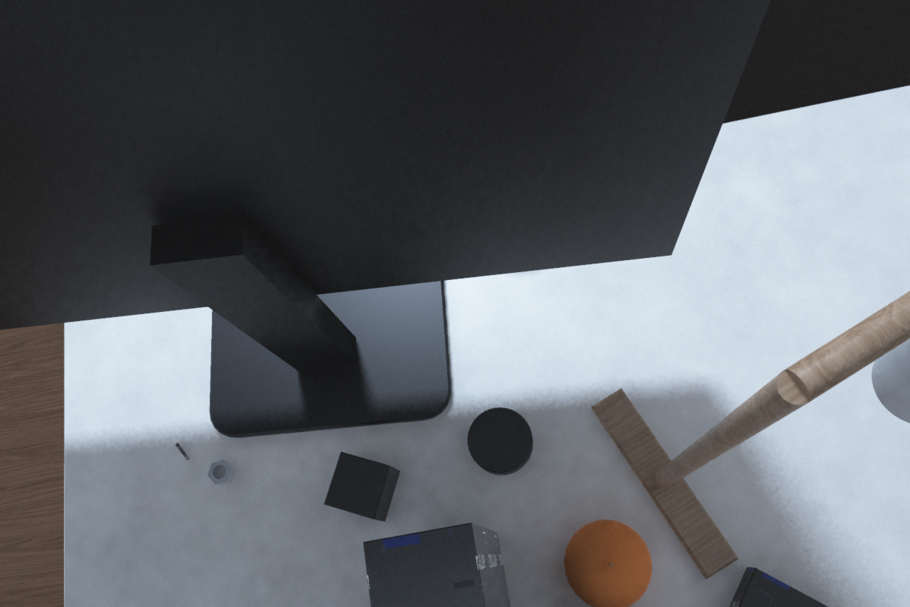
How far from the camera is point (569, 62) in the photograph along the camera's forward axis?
336mm

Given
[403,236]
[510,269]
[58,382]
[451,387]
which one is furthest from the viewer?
[58,382]

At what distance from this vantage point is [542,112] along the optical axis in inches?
14.65

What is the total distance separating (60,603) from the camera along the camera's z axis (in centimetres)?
157.2

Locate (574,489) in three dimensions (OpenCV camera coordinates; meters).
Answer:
(0.099, 0.155, 0.651)

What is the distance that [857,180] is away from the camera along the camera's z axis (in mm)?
702

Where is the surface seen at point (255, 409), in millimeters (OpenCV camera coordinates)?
(-178, 95, 695)

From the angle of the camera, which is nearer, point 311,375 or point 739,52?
point 739,52

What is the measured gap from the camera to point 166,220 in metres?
0.453

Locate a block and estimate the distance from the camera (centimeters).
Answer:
[362, 487], 62.9 centimeters

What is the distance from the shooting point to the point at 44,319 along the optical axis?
60.1cm

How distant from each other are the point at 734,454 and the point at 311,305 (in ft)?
1.200

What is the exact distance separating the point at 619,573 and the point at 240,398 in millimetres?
357

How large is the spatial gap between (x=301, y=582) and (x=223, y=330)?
237 millimetres

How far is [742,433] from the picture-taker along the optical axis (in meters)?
0.350

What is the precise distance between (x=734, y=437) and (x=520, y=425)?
29.8 cm

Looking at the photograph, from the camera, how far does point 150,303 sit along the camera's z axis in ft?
1.919

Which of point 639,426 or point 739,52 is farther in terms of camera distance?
point 639,426

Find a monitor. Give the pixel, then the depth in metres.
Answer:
(343, 172), 0.414 metres
